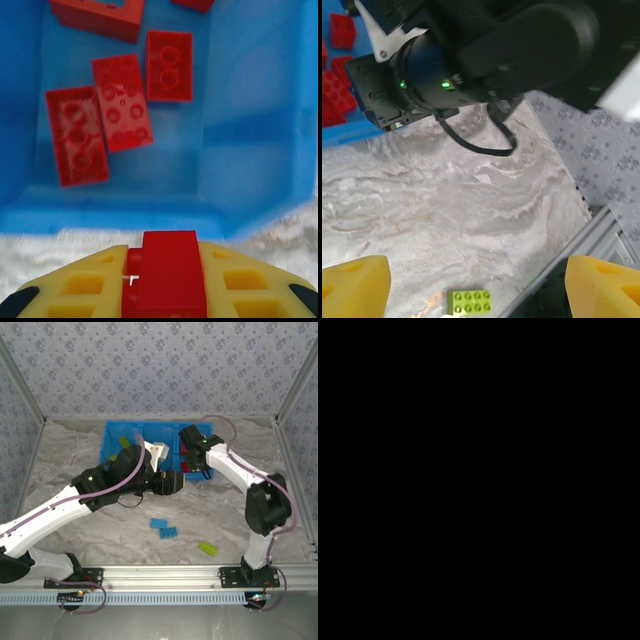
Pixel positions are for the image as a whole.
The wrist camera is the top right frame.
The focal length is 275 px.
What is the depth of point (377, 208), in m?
0.389
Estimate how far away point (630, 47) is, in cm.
11.1
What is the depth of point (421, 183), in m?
0.438
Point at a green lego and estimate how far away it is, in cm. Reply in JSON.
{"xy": [470, 301], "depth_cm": 39.4}
